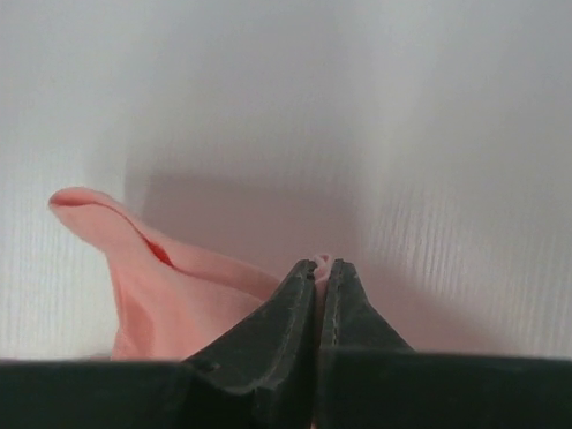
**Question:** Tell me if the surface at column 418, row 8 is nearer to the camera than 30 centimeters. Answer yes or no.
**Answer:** yes

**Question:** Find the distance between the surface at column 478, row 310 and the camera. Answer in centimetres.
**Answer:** 22 centimeters

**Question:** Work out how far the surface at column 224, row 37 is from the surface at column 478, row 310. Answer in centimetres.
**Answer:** 17 centimeters

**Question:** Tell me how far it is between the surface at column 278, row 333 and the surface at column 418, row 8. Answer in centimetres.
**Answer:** 17 centimeters

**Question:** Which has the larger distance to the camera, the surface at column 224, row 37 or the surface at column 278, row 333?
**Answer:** the surface at column 224, row 37

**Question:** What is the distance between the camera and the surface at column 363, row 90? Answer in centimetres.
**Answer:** 22 centimeters

